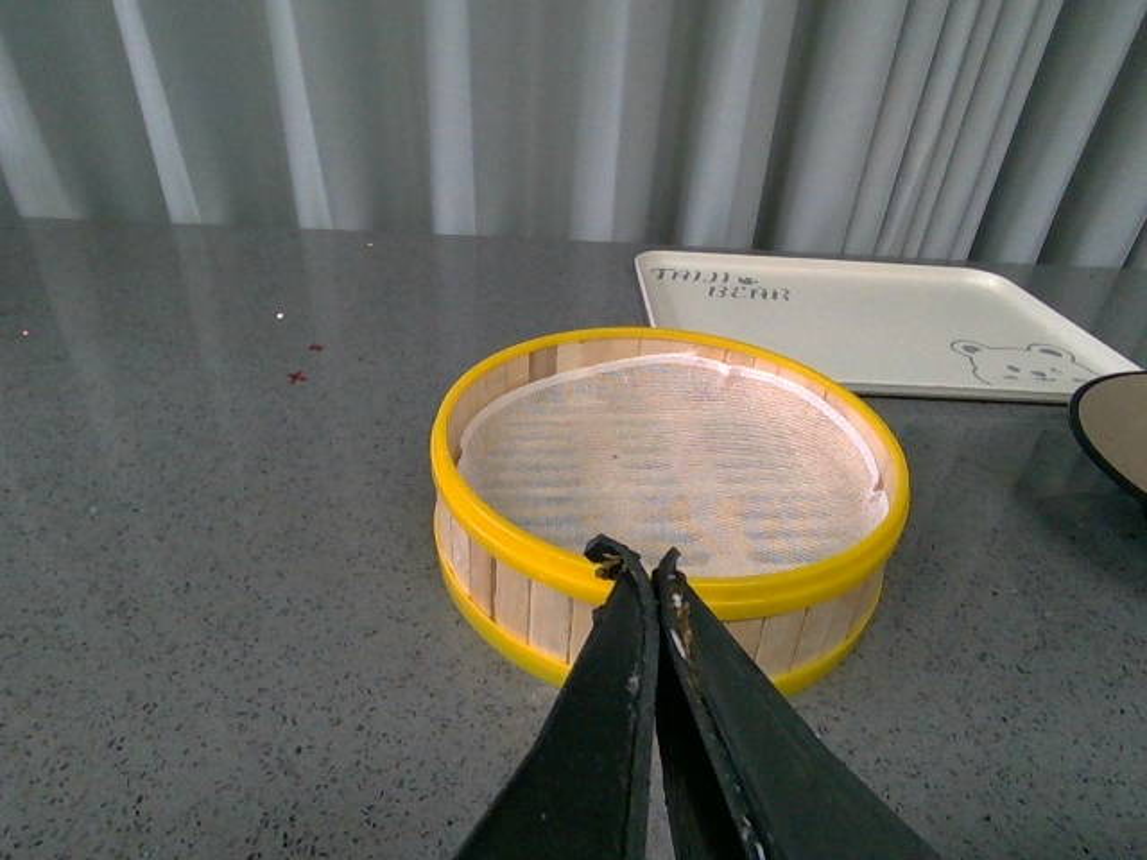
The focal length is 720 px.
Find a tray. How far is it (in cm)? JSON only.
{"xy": [934, 357], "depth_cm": 57.5}
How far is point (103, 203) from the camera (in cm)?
76.3
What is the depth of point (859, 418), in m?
0.36
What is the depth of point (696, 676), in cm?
7.5
